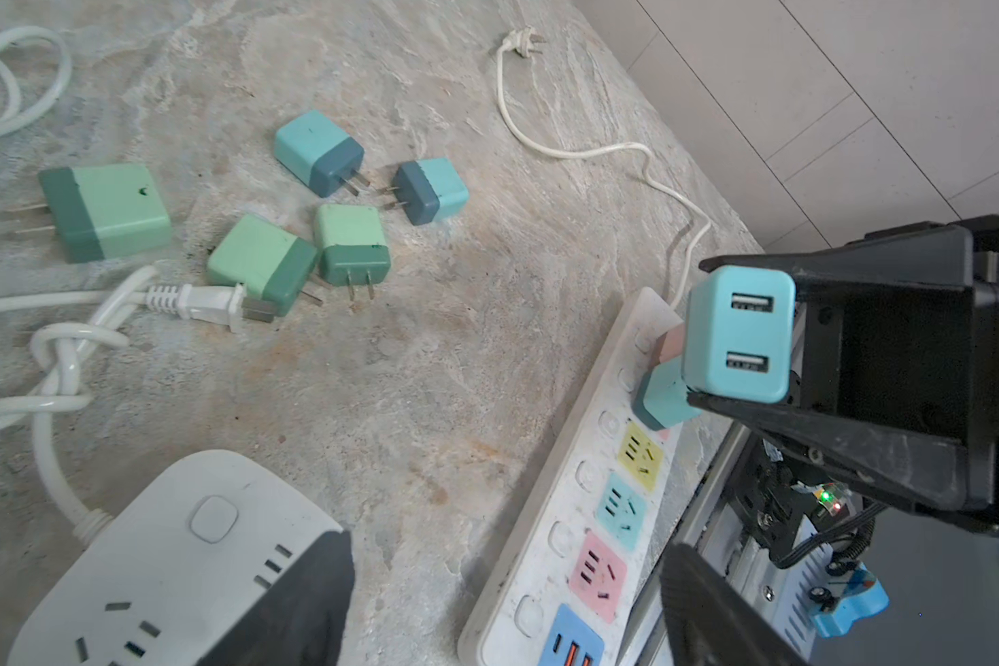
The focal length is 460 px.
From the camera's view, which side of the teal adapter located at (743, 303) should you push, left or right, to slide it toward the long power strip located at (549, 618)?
right
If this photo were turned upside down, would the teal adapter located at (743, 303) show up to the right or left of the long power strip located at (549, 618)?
left
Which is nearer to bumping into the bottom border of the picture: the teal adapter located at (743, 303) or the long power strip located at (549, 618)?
the long power strip
